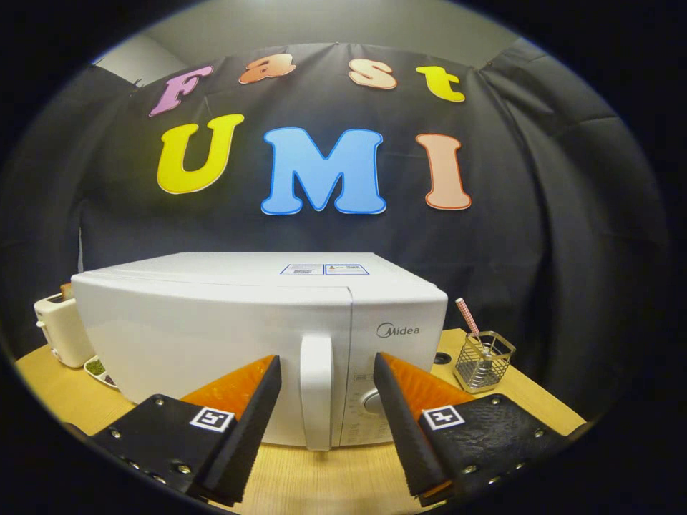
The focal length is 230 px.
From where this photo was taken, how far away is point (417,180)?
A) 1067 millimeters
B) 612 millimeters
B) 612 millimeters
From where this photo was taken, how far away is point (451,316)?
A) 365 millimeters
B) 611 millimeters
B) 611 millimeters
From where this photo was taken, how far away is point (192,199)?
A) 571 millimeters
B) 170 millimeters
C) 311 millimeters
A) 571 millimeters
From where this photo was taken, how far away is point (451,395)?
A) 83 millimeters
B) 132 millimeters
A) 83 millimeters
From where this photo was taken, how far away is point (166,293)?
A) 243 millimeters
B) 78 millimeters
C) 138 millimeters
C) 138 millimeters
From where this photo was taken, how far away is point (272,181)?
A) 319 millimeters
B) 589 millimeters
B) 589 millimeters
